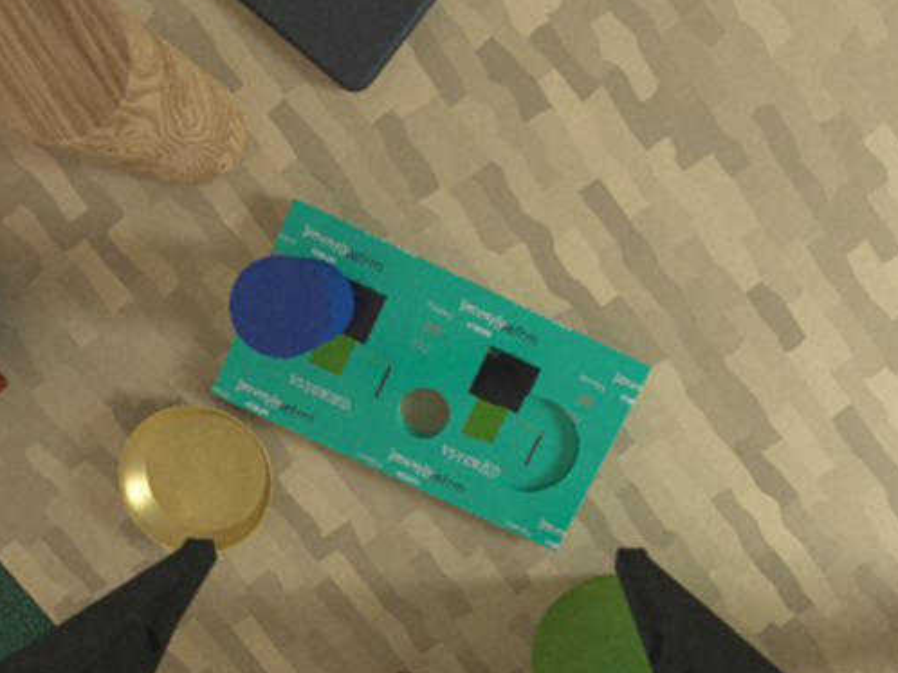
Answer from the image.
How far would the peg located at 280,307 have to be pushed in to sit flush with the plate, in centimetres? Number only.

3.8

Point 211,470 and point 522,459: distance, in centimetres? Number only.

15.9

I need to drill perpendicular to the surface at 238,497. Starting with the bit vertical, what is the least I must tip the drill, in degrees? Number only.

0

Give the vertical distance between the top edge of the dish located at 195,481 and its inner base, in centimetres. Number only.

0.9

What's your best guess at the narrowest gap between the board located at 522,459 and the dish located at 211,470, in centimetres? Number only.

0.5

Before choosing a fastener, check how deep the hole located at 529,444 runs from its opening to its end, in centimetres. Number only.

0.4

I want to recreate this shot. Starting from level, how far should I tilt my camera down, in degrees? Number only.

82

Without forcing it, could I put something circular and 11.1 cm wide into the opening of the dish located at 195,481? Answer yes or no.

No

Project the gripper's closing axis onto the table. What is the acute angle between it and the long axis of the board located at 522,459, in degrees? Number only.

24

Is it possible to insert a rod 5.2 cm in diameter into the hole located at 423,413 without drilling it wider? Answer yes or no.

No

